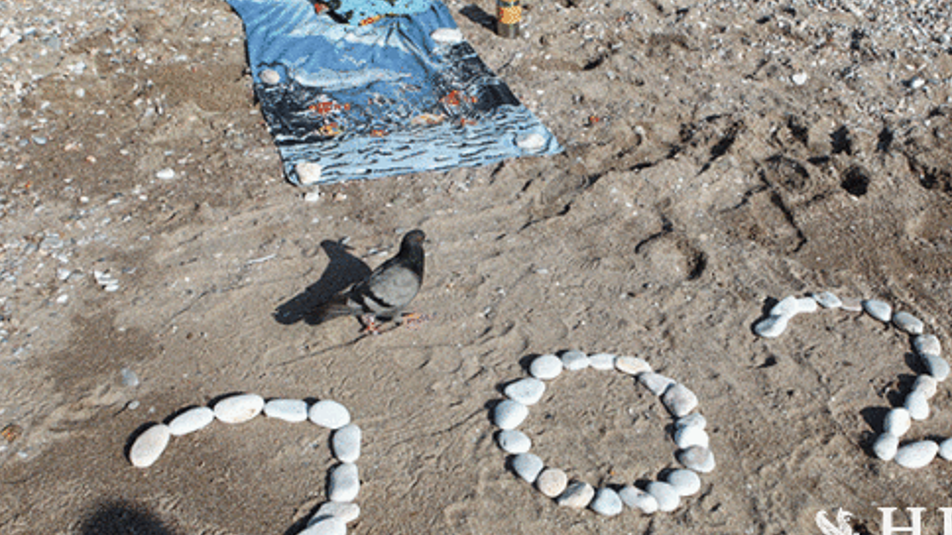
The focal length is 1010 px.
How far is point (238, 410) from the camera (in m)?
3.751
